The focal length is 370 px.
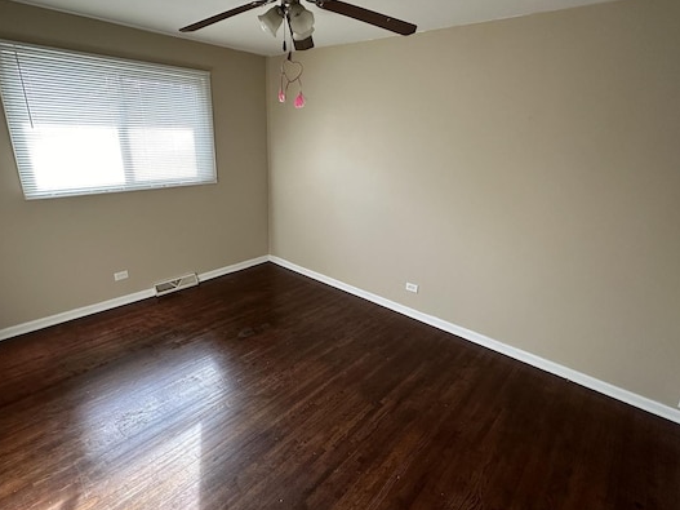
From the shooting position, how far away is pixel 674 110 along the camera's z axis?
2.09 metres

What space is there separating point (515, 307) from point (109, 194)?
3.55 meters

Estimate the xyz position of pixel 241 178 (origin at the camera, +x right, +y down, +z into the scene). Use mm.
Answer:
(-1139, -876, 4235)

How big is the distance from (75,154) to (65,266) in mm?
949

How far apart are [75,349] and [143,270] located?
100 centimetres

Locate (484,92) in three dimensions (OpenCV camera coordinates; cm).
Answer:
(104, -117, 271)

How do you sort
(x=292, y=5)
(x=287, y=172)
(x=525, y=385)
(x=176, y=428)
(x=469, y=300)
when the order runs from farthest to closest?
(x=287, y=172) > (x=469, y=300) > (x=525, y=385) > (x=176, y=428) > (x=292, y=5)

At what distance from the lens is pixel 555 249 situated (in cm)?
264

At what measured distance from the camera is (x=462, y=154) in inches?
115

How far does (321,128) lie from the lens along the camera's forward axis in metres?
3.82

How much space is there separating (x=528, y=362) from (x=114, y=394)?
9.79 feet

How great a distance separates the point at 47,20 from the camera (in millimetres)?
2608

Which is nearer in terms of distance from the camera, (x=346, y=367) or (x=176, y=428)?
(x=176, y=428)

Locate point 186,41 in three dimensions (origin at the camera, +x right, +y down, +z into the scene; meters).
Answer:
(-1.44, -1.99, 3.41)

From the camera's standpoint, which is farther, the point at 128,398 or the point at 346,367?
the point at 346,367

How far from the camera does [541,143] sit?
2554mm

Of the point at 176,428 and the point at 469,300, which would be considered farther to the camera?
the point at 469,300

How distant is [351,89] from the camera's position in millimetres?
3473

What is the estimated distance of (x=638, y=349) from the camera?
96.4 inches

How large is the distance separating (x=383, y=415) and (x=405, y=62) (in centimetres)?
270

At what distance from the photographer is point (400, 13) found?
248 cm

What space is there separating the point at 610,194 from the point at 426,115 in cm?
142

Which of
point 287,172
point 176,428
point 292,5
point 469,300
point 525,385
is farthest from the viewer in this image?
point 287,172
